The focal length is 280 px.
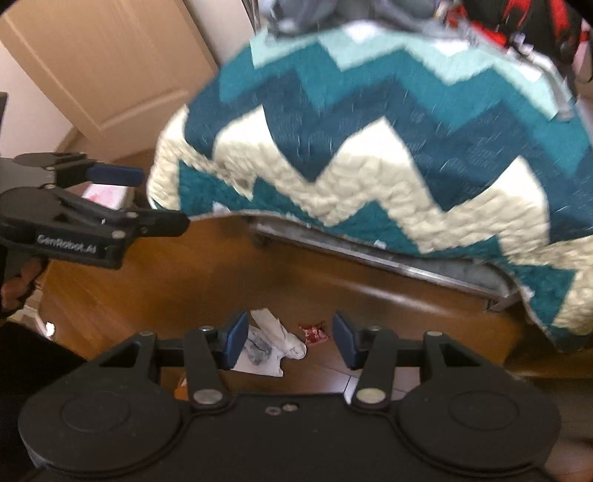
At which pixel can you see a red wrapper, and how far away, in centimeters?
[313, 333], 55.4 centimeters

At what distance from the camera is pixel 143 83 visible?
2.335 ft

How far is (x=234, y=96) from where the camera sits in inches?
13.31

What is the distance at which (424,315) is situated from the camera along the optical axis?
0.51m

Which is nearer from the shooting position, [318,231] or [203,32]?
[318,231]

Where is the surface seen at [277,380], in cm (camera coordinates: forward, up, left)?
(53.8, -27.2, 3.1)

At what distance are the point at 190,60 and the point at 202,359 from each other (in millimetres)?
861

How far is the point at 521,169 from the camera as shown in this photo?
0.19m

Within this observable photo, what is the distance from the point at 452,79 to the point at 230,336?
37.6 cm

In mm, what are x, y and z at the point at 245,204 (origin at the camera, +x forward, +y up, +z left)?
(458, 80, 78)

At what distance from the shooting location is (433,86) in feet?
0.85

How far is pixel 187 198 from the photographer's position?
43.9cm

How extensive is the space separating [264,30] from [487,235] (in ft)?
1.79

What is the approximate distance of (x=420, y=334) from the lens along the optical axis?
0.49m

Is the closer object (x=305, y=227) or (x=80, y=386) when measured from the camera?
(x=80, y=386)

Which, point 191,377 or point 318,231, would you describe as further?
point 318,231

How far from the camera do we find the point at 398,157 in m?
0.23

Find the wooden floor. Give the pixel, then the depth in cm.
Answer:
(222, 282), 66.1 cm

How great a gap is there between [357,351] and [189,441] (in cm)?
6.5
